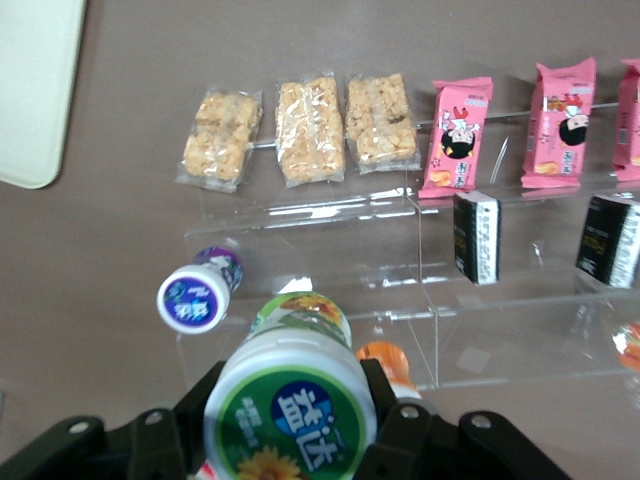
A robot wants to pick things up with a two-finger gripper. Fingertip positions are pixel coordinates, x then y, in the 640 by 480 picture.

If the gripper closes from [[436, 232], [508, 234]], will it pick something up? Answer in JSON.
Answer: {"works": true}

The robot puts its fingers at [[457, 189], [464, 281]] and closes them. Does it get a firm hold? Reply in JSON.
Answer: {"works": true}

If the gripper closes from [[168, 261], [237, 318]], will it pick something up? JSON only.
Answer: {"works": true}

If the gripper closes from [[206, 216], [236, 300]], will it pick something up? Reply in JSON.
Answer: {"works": false, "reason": "finger_hits_object"}

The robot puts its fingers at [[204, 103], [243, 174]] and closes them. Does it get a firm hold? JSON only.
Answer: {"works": false, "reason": "too_narrow"}

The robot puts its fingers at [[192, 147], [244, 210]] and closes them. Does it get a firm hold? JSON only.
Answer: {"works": false, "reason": "finger_hits_object"}

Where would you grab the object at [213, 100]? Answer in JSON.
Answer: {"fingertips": [[186, 127], [261, 151]]}

